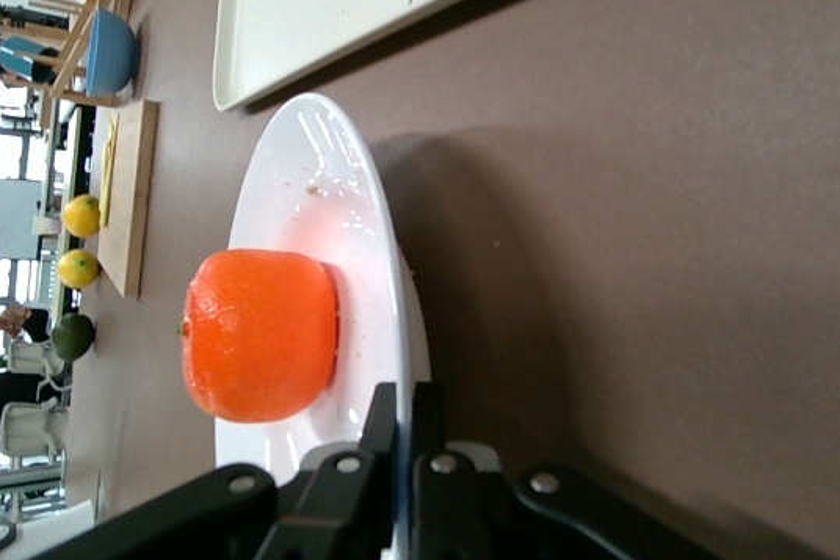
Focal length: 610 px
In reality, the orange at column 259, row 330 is 5.8 centimetres wide.
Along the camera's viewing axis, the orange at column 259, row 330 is 22.6 centimetres out.
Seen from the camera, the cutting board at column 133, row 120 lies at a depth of 77.0 centimetres.
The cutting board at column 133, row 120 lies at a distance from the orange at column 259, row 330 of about 65.7 centimetres.
